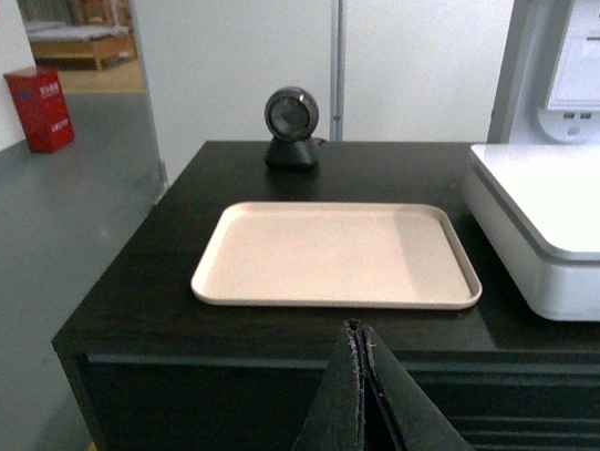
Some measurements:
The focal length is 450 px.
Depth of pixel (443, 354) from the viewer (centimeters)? Somewhere near 38.9 cm.
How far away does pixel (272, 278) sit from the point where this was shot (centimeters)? Around 49.1 cm.
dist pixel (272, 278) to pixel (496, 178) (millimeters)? 276 mm or so.
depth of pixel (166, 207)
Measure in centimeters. Estimated at 65.9 cm.
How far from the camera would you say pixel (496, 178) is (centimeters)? Close to 49.9 cm.
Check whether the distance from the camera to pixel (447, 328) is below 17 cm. no
